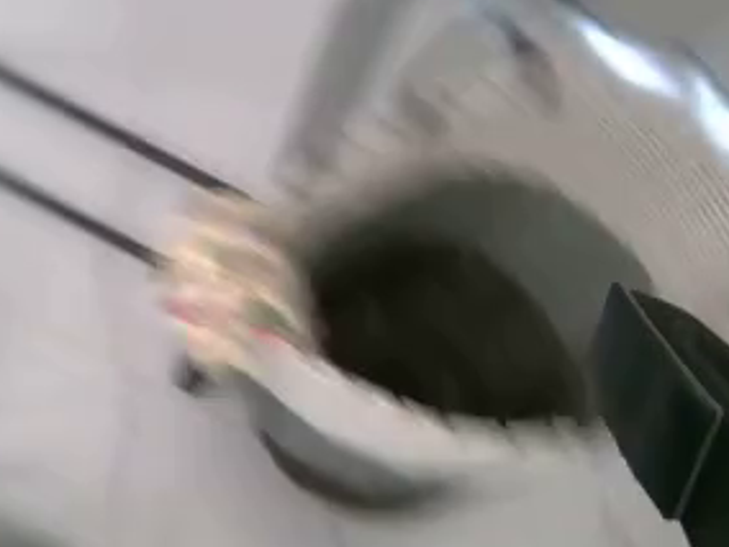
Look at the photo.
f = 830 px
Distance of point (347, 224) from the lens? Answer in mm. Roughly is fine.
890 millimeters.
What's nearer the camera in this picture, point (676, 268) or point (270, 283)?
Point (270, 283).
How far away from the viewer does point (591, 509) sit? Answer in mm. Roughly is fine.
1169 millimeters.
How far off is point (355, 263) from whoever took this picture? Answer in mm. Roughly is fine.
1020 millimeters.
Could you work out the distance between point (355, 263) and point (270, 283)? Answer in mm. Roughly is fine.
411 millimeters.
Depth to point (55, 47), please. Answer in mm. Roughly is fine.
1190 millimeters.
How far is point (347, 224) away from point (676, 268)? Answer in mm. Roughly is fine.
348 millimeters.
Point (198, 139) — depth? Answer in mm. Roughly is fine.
1205 millimeters.
